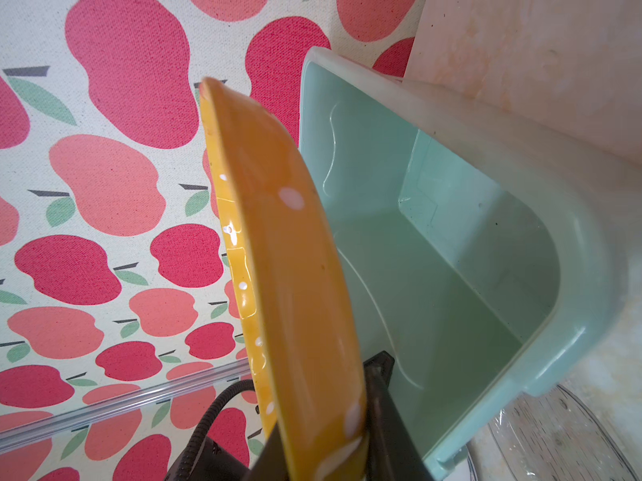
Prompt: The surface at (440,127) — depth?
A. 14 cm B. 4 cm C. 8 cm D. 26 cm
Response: A.

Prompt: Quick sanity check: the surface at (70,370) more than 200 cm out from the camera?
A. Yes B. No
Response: B.

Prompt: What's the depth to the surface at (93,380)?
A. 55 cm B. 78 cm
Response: B.

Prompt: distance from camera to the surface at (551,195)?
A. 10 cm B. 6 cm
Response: A.

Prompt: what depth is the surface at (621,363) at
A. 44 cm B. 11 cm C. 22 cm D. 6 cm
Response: C.

